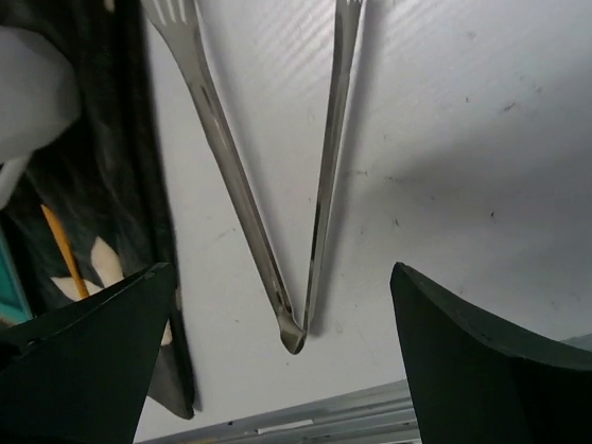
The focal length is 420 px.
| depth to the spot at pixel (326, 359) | 312 mm |
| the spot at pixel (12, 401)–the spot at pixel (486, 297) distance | 228 mm |
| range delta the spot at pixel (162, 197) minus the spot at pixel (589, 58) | 136 mm |
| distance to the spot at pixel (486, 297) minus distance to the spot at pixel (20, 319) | -234 mm |
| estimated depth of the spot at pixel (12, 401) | 67 mm |
